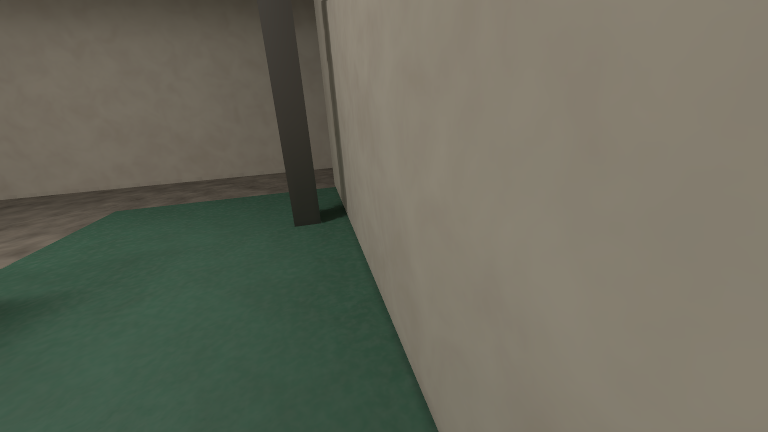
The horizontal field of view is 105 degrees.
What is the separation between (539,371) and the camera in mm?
458

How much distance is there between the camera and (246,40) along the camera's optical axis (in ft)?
16.713

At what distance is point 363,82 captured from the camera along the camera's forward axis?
57.69 inches

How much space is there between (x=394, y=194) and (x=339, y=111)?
5.813 feet

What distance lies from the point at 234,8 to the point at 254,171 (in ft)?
8.890

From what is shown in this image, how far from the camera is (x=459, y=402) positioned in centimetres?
79.5

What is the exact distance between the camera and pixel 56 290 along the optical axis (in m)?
2.049

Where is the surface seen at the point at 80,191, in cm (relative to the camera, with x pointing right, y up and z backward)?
(-530.3, 42.8, -519.1)

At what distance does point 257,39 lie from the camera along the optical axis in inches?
201.87

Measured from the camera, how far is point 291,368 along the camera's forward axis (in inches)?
51.27

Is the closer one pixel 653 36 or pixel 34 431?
pixel 653 36

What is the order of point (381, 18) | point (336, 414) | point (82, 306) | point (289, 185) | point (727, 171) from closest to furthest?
1. point (727, 171)
2. point (381, 18)
3. point (336, 414)
4. point (82, 306)
5. point (289, 185)

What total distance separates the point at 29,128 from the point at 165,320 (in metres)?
5.776

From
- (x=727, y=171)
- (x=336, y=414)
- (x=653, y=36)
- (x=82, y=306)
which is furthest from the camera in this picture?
(x=82, y=306)

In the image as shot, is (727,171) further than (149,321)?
No

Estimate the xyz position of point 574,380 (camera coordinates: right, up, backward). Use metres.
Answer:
(0.251, -0.217, -0.392)

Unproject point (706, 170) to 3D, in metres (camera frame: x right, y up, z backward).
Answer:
(0.252, 0.036, -0.232)

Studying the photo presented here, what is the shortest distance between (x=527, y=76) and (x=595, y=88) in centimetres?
11.0

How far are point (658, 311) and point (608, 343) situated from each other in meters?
0.078

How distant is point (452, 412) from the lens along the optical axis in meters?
0.857

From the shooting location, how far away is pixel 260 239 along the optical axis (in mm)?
2707

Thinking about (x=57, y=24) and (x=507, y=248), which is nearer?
(x=507, y=248)

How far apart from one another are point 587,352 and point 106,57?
272.41 inches
